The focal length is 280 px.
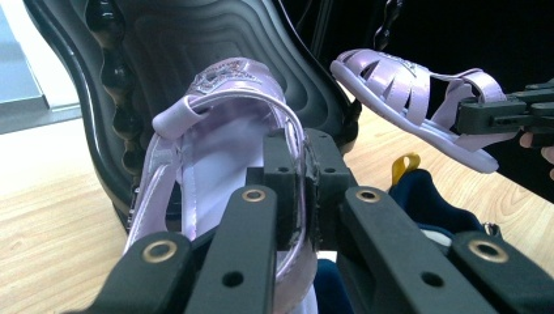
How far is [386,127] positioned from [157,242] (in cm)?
55.3

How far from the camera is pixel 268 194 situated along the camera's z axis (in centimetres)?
7.8

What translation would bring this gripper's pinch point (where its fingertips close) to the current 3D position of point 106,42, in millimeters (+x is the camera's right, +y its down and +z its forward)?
(-89, -59, 17)

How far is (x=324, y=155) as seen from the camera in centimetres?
9.4

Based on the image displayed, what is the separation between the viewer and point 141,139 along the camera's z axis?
0.170m

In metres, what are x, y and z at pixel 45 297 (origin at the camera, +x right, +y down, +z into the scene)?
(-0.198, 0.122, 0.242)

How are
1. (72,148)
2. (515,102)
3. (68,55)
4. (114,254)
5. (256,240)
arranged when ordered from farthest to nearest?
(72,148) → (114,254) → (68,55) → (515,102) → (256,240)

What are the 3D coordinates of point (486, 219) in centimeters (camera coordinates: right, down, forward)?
(30.0, 8.9, 39.8)

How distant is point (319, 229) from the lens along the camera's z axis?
0.085m

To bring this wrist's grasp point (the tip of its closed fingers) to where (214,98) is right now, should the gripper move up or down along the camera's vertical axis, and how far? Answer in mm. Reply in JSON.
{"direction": "up", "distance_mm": 31}

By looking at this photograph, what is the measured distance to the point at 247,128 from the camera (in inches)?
5.45

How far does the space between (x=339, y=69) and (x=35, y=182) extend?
364mm

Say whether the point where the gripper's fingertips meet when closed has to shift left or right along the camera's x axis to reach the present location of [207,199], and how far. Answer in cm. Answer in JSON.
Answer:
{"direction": "left", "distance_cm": 4.3}

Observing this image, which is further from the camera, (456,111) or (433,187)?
(433,187)

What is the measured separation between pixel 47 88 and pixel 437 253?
2.017 metres

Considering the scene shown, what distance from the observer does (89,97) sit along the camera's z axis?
0.732 feet

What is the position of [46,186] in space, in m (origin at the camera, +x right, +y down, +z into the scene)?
(-0.269, 0.035, 0.329)

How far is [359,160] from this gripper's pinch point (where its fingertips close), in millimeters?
371

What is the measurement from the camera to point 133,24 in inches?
10.89

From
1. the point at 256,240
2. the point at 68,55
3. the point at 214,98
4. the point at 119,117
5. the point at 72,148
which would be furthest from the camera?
the point at 72,148

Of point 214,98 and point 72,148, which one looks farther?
point 72,148

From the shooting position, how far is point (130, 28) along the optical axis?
273 millimetres

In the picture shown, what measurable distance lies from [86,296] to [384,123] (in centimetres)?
53.3

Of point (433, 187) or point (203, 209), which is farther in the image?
point (433, 187)

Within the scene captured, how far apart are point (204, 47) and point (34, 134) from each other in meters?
0.287

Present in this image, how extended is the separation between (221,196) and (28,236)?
0.276m

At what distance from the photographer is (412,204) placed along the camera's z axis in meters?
0.286
